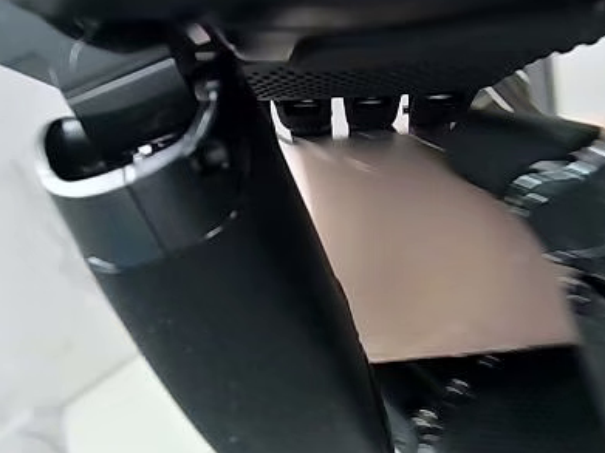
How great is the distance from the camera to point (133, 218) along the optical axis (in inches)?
2.38

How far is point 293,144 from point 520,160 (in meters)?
0.057

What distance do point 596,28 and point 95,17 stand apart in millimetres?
59

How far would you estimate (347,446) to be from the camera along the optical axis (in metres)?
0.087

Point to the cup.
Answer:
(430, 257)

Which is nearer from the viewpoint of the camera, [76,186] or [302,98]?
[76,186]

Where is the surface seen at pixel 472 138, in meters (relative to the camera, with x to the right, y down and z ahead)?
(0.041, -0.021, 0.111)

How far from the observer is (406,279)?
0.135 m

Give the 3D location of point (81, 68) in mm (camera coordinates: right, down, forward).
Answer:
(-27, -19, 56)

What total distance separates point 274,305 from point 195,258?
0.014 m

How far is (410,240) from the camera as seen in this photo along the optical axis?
0.130m

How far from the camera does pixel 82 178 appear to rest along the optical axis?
0.063 metres

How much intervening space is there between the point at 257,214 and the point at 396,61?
0.028 meters

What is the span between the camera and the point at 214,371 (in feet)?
0.242

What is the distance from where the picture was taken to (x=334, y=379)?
3.14 inches

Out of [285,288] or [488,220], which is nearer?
[285,288]

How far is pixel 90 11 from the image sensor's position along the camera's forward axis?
5.1 cm
